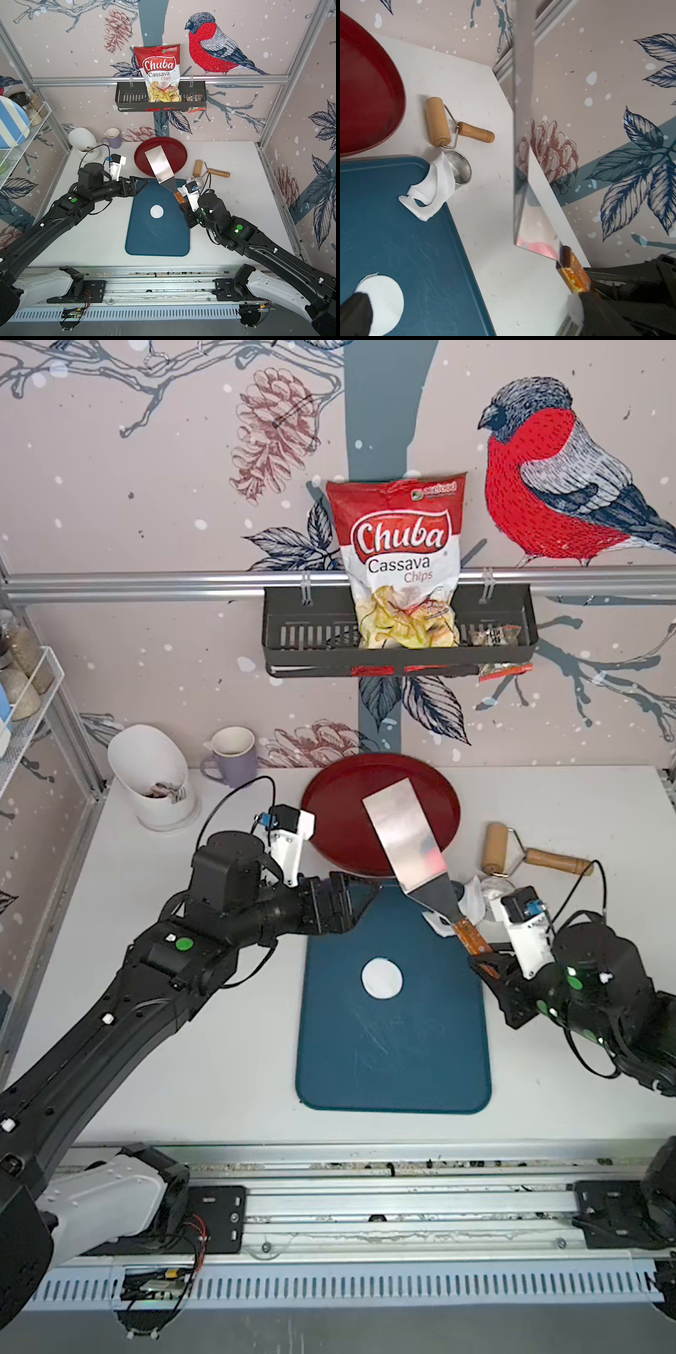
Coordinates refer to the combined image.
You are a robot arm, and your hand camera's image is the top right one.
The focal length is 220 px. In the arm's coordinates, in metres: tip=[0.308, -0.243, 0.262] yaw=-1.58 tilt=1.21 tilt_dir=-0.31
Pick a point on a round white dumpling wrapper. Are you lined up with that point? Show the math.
Round white dumpling wrapper: pixel (385, 303)
Spot straight below the gripper: (340, 329)
Gap right in the image ~ 0.042 m
Gap up in the image ~ 0.027 m
Image right, in the arm's axes = (cos(yaw), sin(yaw)) = (cos(-1.58), sin(-1.58)) = (-0.009, -1.000)
Image up, in the arm's axes = (-sin(yaw), cos(yaw)) = (1.000, -0.009)
Move = gap right * image right + gap up * image up = 0.042 * (-0.009, -1.000) + 0.027 * (1.000, -0.009) = (0.027, -0.042) m
New position = tip + move = (0.308, -0.243) + (0.027, -0.042) = (0.335, -0.285) m
Length of the move = sqrt(0.027**2 + (-0.042)**2) = 0.050 m
Lined up (within 0.02 m)? 0.050 >= 0.02, so no
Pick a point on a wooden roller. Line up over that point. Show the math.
Wooden roller: pixel (437, 122)
Spot straight below the gripper: (340, 329)
Gap right in the image ~ 0.062 m
Gap up in the image ~ 0.328 m
Image right, in the arm's axes = (cos(yaw), sin(yaw)) = (cos(-1.58), sin(-1.58)) = (-0.009, -1.000)
Image up, in the arm's axes = (-sin(yaw), cos(yaw)) = (1.000, -0.009)
Move = gap right * image right + gap up * image up = 0.062 * (-0.009, -1.000) + 0.328 * (1.000, -0.009) = (0.327, -0.065) m
New position = tip + move = (0.308, -0.243) + (0.327, -0.065) = (0.635, -0.308) m
Length of the move = sqrt(0.327**2 + (-0.065)**2) = 0.333 m
Lined up already (within 0.02 m)? 0.333 >= 0.02, so no
